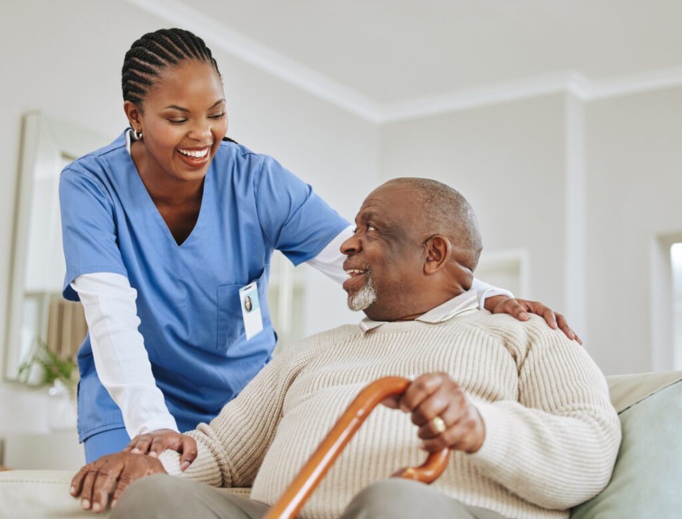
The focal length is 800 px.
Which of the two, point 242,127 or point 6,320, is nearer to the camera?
point 6,320

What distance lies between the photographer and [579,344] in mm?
1269

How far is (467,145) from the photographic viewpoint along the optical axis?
5.48 meters

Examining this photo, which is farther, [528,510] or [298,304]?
[298,304]

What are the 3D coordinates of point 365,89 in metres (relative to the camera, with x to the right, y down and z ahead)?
(0.17, -1.16, 5.43)

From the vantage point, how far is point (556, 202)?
503 cm

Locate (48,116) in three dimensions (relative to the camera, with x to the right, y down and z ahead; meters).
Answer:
(-1.25, -0.62, 3.43)

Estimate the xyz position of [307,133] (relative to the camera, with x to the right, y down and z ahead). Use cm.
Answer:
(-22, -81, 516)

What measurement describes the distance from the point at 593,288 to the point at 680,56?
1.48 meters

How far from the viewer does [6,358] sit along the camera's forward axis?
3223 mm

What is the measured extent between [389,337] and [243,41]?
11.9 feet

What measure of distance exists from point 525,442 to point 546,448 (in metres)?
0.04

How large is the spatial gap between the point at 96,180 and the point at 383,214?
59 centimetres

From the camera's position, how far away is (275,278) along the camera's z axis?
4.68 meters

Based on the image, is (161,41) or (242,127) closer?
(161,41)

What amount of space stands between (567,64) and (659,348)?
182 cm

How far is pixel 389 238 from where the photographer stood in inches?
59.3

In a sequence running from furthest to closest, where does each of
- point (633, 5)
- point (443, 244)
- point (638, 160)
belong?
1. point (638, 160)
2. point (633, 5)
3. point (443, 244)

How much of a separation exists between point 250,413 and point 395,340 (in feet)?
1.01

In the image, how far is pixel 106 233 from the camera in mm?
1576

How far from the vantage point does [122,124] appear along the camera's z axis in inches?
151

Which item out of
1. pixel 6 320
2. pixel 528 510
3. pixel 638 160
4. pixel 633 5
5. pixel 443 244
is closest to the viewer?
pixel 528 510

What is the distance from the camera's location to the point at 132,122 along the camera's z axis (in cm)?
163
